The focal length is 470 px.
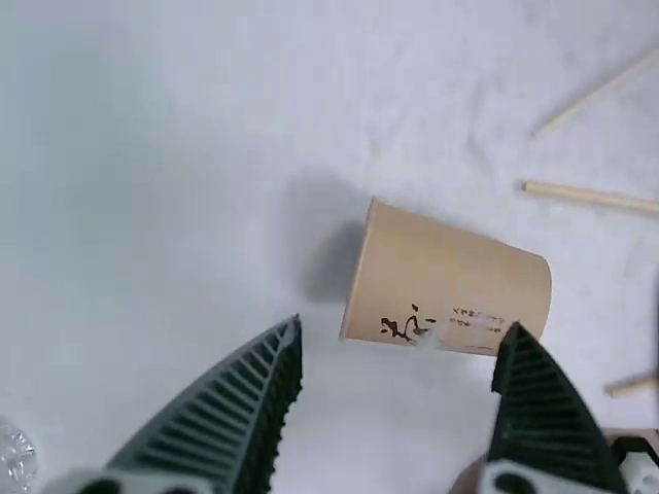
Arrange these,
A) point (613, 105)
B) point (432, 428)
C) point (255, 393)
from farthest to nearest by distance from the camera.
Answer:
point (432, 428)
point (613, 105)
point (255, 393)

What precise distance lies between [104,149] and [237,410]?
0.22 m

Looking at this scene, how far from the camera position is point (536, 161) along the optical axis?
23.6 cm

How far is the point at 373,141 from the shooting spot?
24.4cm

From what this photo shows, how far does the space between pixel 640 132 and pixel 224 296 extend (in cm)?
23.4

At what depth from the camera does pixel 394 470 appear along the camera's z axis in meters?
0.30

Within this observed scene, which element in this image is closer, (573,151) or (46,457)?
(573,151)

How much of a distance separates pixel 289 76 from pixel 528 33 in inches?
4.62

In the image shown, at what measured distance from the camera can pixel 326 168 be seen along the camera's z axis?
0.25 metres

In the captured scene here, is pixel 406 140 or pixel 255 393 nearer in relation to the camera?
pixel 255 393

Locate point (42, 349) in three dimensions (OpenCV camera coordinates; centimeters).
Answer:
(-18.0, 7.0, 30.6)

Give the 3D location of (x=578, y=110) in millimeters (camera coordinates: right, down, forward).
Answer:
(126, -64, 229)

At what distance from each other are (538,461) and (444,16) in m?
0.21

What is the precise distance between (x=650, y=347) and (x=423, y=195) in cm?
14.8

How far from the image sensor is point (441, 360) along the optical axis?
0.27 m

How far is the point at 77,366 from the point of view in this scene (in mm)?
306

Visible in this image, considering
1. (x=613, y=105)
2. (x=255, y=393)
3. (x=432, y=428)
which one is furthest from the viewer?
(x=432, y=428)

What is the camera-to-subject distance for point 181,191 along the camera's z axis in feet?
0.87

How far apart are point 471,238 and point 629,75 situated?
110 mm

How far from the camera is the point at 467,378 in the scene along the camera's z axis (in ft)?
0.90

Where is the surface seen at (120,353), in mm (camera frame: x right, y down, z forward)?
(-126, 71, 299)

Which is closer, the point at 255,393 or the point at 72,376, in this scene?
the point at 255,393

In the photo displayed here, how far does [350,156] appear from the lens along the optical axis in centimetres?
24.7
